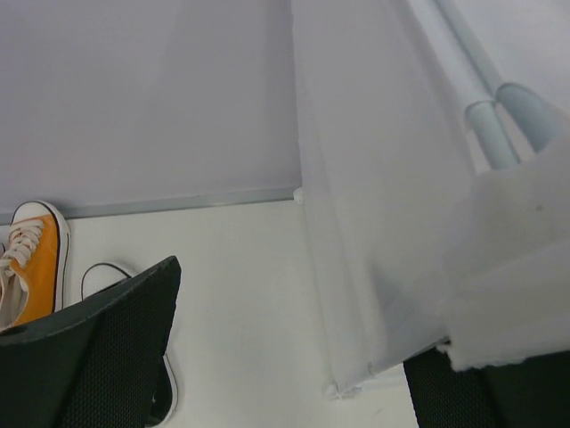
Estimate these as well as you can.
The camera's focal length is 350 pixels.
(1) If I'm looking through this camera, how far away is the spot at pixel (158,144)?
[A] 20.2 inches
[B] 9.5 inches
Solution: A
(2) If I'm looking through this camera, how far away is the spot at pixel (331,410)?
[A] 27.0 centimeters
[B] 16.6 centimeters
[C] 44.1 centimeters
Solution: C
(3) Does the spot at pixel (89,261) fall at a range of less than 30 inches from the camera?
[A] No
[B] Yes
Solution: B
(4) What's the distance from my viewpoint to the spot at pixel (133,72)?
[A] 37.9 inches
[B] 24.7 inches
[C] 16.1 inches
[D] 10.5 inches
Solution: C
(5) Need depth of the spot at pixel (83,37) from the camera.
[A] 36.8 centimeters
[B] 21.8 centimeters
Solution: A
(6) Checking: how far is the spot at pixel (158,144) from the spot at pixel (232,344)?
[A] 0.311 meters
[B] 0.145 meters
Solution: A
